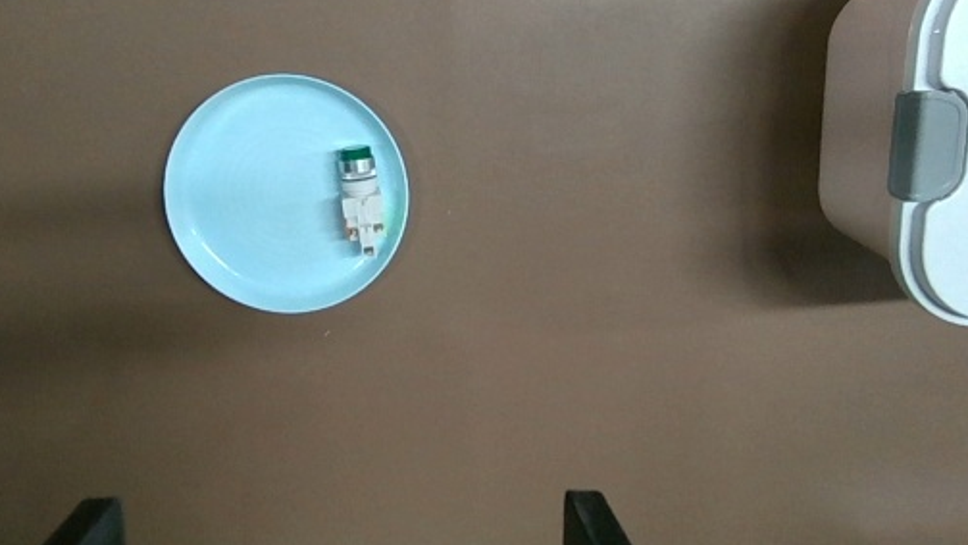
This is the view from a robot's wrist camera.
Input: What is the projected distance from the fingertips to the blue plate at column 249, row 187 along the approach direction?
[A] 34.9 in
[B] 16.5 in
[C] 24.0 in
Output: [B] 16.5 in
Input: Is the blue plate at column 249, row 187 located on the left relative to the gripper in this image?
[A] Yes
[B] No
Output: [A] Yes
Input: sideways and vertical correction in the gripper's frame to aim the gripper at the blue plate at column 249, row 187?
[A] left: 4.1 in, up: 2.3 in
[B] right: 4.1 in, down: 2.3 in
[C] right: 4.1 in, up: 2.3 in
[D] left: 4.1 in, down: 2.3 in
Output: [A] left: 4.1 in, up: 2.3 in
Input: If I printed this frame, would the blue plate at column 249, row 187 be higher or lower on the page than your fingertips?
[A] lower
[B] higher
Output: [B] higher
